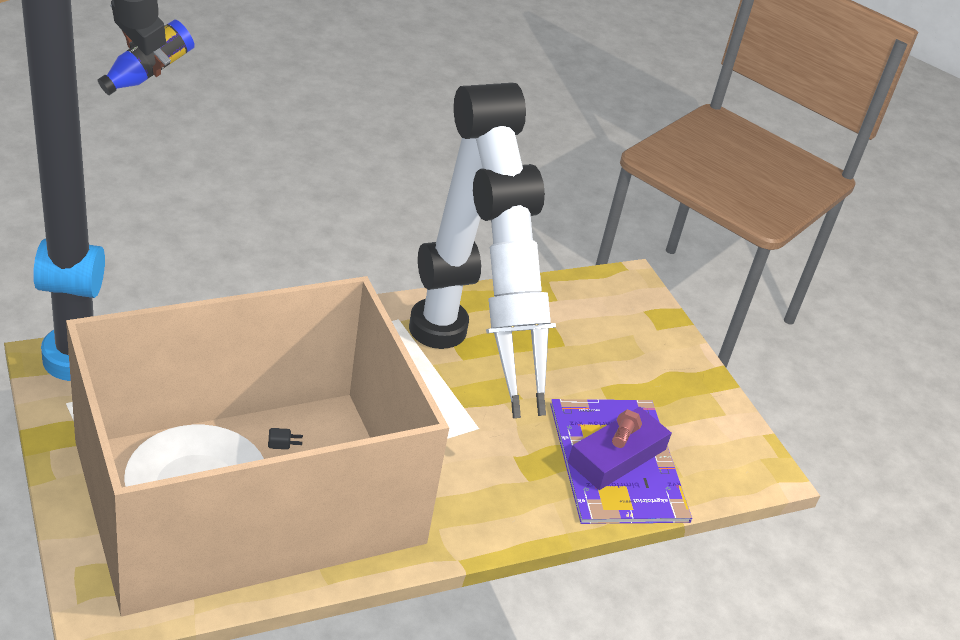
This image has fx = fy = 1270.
Question: Going by depth from the camera, is the book located at column 629, row 492 the nearer one relative to the spot at pixel column 522, row 155? (Y/N)
Answer: Y

Question: Depth-wise, which is further back, the spot at pixel column 411, row 164 or the charger located at column 282, row 438?
Answer: spot at pixel column 411, row 164

Question: I need the actual distance from the spot at pixel column 430, row 497 to the book located at column 629, row 492, not the on-screen one. (Unit: metres) Round it. Just the number.
Answer: 0.3

Question: Depth to the spot at pixel column 430, row 497, please. (Unit: metres) Round it. Just the number.
Answer: 1.6

Question: What is the Euclidean distance between the charger located at column 282, row 438 and the bolt located at column 626, row 427? (Unit: metres) Round it. Just the number.
Answer: 0.5

Question: As seen in the photo, which lies farther from the camera: the box located at column 616, row 460 or the spot at pixel column 373, row 21?
Answer: spot at pixel column 373, row 21

Question: What is the depth value of the bolt located at column 626, row 427? (Unit: metres) Round it. Just the number.
Answer: 1.8

